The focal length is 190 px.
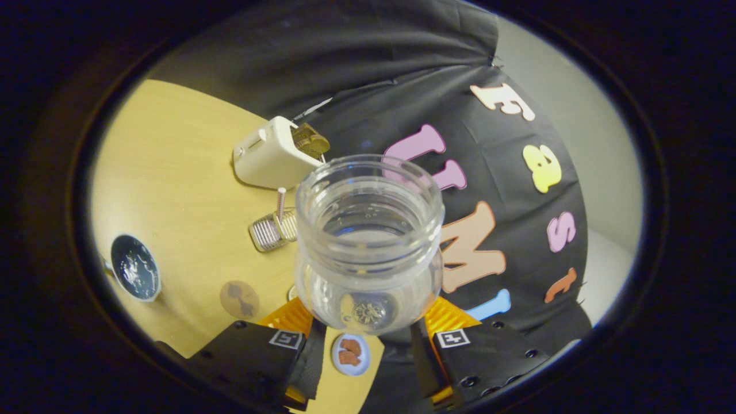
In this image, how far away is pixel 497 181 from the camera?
63.5 cm

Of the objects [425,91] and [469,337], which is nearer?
[469,337]

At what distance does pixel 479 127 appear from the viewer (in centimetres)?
67.1

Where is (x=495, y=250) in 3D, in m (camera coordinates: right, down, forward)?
(0.478, 0.164, 0.610)

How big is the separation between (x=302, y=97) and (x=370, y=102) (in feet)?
1.126

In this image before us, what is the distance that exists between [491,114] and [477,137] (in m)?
0.215

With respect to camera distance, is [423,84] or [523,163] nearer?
[523,163]

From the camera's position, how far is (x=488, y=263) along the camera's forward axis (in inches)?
24.14

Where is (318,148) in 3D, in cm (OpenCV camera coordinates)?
(-14.6, -20.3, 46.9)

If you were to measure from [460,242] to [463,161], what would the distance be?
0.371m

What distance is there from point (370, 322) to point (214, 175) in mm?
452

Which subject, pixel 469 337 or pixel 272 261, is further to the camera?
pixel 272 261

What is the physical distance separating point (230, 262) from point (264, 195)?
0.797 feet

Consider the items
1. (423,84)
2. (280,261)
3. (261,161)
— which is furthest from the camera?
(423,84)

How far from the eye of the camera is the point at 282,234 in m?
0.326

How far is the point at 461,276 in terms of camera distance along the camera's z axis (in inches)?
25.07

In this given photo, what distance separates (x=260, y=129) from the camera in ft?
1.125

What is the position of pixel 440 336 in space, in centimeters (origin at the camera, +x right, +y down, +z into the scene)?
(3.3, 6.8, 6.8)

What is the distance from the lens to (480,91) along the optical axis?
675mm

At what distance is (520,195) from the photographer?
608 mm

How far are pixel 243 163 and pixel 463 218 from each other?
0.731 metres

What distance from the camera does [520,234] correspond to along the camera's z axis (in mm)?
593

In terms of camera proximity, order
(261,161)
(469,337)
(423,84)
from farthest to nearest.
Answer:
(423,84)
(261,161)
(469,337)
